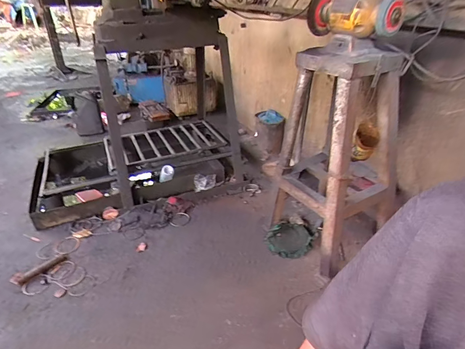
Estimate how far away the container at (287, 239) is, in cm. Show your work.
Edge pixels: (266, 239), (313, 239)
Physical size ≈ 21.9 cm
Size in the image = 313 - 266 = 47 px
Focal length ≈ 310 px
Distance = focal length · physical size / size in the image = 310 · 21.9 / 47 = 144.4 cm
